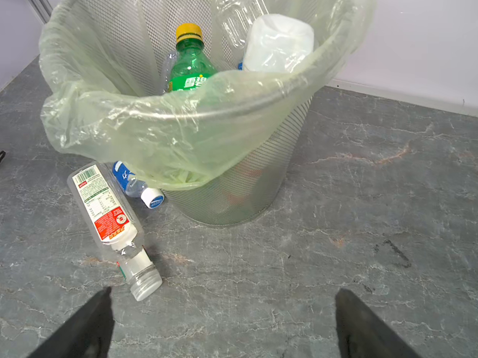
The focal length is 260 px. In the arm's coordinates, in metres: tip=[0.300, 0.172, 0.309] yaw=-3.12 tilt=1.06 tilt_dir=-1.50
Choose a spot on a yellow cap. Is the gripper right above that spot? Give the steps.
Yellow cap: at (189, 31)
Where the gripper would land: (244, 336)
Offset right in the image: about -0.046 m
Offset up in the image: about 0.258 m
Image right, in the arm's axes = (cos(yaw), sin(yaw)) = (cos(-3.12), sin(-3.12)) = (-1.000, -0.022)
Image up, in the arm's axes = (-sin(yaw), cos(yaw)) = (0.022, -1.000)
Move = offset right * image right + offset up * image up = -0.046 * (-1.000, -0.022) + 0.258 * (0.022, -1.000) = (0.052, -0.257) m
Target = tip + move = (0.300, 0.172) + (0.052, -0.257) = (0.352, -0.085) m
Distance to move = sqrt(0.052^2 + (-0.257)^2) = 0.262 m
Lined up (within 0.02 m)? 0.262 >= 0.02, so no
